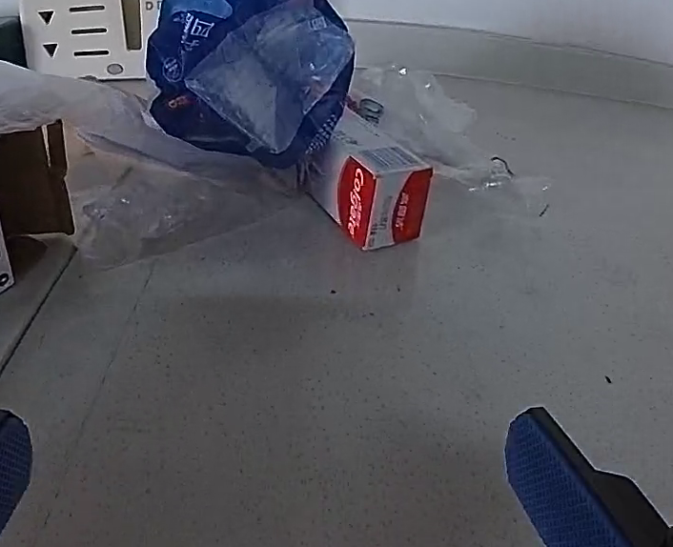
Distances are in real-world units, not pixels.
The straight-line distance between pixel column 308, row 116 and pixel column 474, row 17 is 38.3 cm.
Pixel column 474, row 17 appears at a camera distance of 59.5 cm.
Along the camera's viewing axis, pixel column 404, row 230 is 33.2 cm out.
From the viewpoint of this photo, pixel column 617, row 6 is 57.6 cm away.
